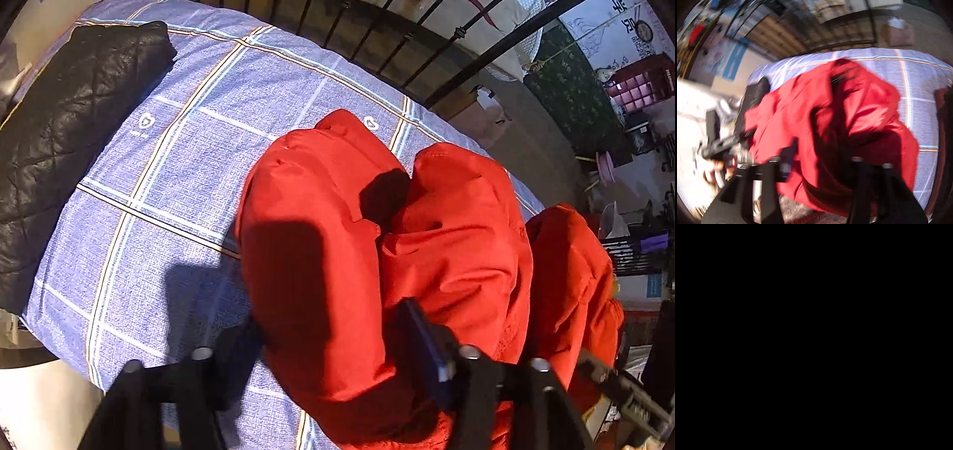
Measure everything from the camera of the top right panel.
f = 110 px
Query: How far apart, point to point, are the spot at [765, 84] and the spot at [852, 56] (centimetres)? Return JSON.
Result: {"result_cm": 52.1}
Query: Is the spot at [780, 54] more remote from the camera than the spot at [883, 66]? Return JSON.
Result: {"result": true}
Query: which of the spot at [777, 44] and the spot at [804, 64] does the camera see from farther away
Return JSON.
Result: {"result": "spot at [777, 44]"}
